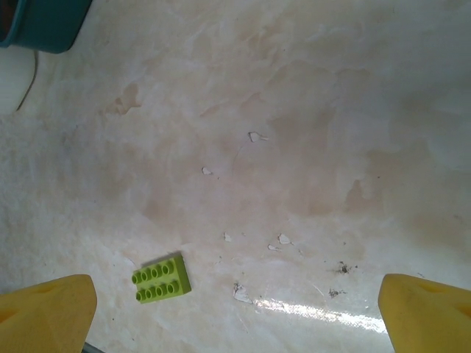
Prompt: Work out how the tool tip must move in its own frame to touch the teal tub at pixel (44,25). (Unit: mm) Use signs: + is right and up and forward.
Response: (-213, 89, 295)

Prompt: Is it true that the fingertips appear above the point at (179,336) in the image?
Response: yes

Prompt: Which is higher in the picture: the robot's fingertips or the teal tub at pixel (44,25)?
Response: the teal tub at pixel (44,25)

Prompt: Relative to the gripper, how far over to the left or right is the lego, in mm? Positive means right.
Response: -66

